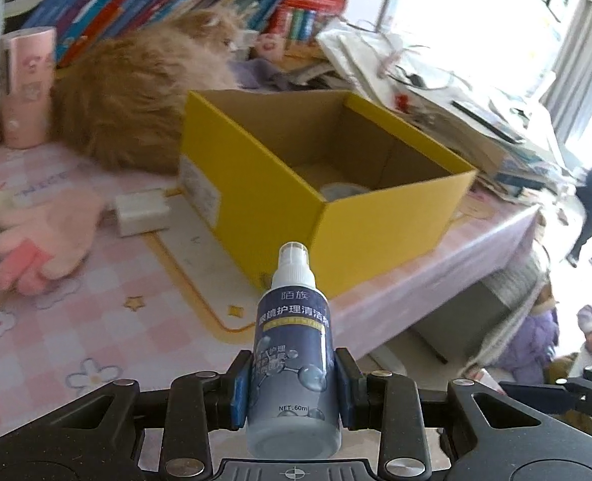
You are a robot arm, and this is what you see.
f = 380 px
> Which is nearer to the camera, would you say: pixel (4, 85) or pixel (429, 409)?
Pixel (429, 409)
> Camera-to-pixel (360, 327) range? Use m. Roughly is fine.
0.38 m
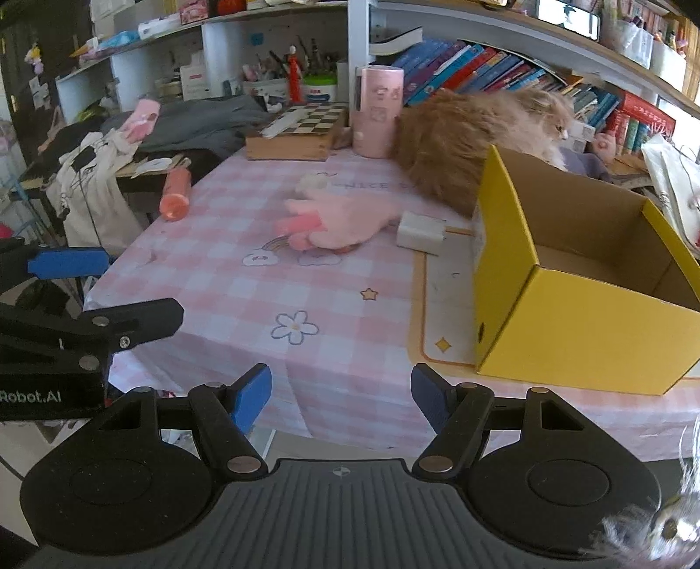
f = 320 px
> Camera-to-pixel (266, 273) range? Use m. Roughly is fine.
0.34 m
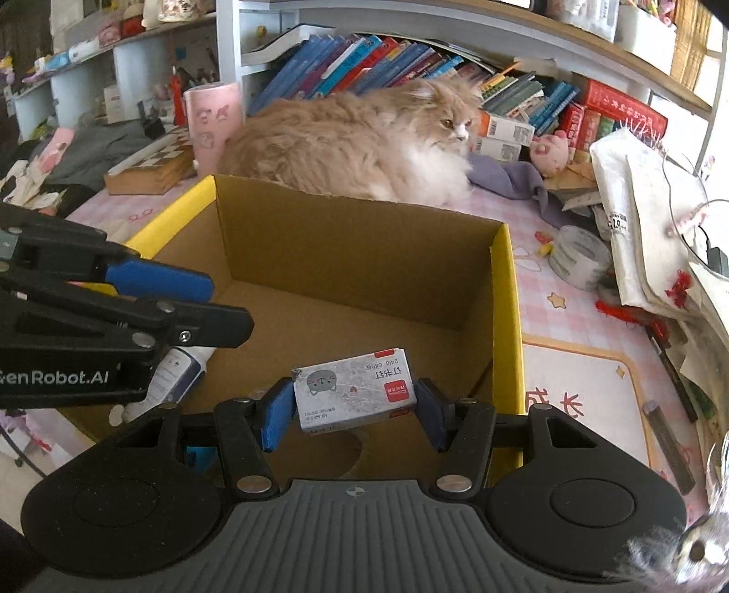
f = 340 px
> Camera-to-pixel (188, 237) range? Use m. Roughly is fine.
0.25 m
